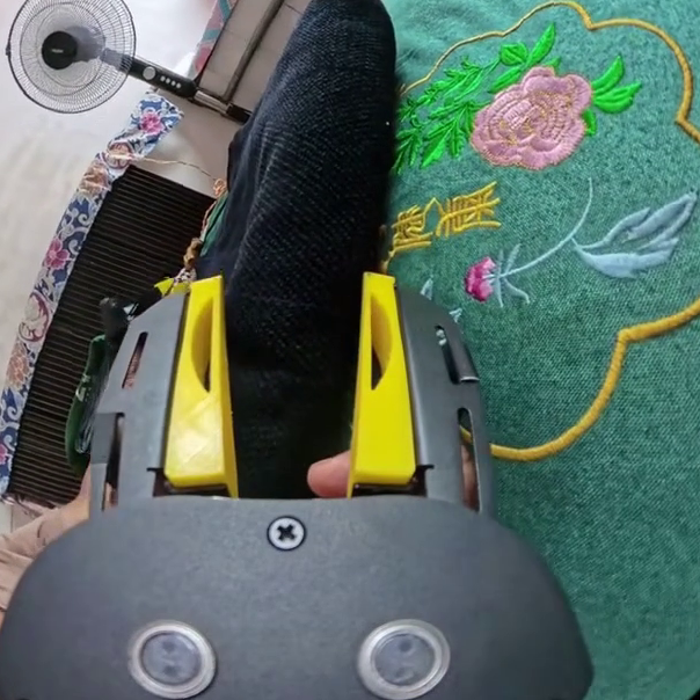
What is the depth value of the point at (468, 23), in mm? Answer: 192 millimeters.
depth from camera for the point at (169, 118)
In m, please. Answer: 1.256 meters.
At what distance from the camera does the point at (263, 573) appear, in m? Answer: 0.045 meters.
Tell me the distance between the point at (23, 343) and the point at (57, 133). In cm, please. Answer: 108.7 centimeters.
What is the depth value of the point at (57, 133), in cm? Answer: 94.6 centimeters.
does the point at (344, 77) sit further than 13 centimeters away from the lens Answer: Yep.
